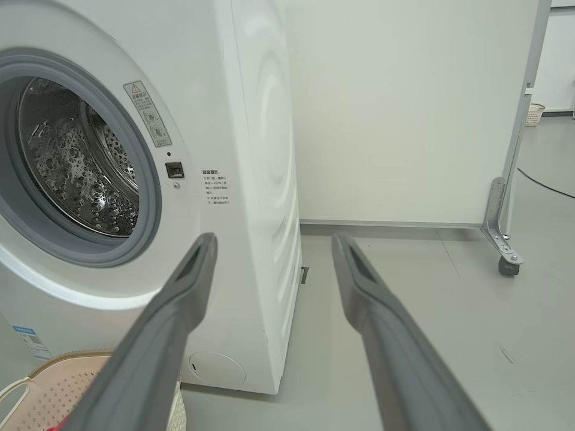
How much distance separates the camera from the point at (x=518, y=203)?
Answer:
123.7 cm
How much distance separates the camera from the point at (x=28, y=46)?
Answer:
32.8 cm
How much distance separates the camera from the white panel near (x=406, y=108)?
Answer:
86.8 cm
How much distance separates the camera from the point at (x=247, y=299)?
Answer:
42.7 cm
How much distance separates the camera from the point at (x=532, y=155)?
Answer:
196.8 cm
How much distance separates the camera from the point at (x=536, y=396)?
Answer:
53.5 cm
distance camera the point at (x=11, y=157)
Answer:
46.8 cm
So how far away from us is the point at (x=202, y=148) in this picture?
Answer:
34.1 cm
